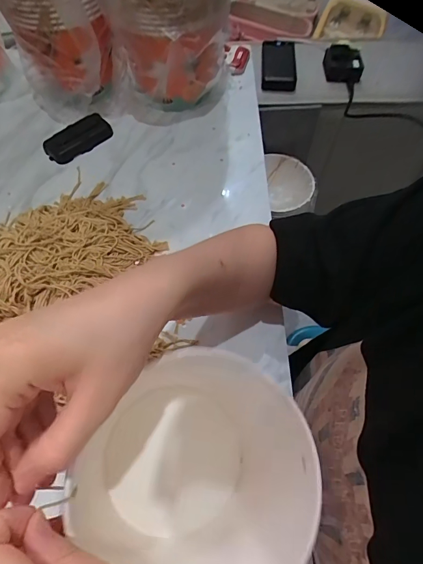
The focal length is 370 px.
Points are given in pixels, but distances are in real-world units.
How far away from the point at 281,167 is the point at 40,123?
0.48m

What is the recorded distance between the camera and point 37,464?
184mm

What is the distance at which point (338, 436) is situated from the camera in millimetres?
290

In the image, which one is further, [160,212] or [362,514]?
[160,212]

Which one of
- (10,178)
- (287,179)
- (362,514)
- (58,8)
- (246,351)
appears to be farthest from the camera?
(287,179)

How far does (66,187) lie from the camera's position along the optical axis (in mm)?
557

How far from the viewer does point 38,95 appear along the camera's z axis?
0.62 metres

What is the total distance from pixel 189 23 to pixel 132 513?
568mm

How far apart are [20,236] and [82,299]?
0.25 metres

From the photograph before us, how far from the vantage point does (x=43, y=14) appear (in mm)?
505

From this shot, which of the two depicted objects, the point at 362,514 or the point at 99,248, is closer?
the point at 362,514

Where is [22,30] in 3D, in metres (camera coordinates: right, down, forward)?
(-0.276, -0.366, 0.538)

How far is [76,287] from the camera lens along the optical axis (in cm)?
39.7

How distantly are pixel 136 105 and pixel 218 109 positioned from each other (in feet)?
0.45

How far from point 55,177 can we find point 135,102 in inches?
6.97

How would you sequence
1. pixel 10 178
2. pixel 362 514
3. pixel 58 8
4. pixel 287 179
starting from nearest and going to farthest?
1. pixel 362 514
2. pixel 58 8
3. pixel 10 178
4. pixel 287 179

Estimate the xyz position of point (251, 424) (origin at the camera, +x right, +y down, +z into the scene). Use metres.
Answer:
(0.041, 0.144, 0.374)

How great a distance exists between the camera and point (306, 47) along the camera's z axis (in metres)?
0.86

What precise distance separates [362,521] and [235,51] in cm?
71.8

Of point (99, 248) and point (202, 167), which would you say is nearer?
point (99, 248)

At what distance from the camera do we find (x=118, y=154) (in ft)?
1.91

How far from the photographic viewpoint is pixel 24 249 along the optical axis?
1.336ft

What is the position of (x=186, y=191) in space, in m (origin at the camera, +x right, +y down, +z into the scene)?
(-0.037, -0.132, 0.540)
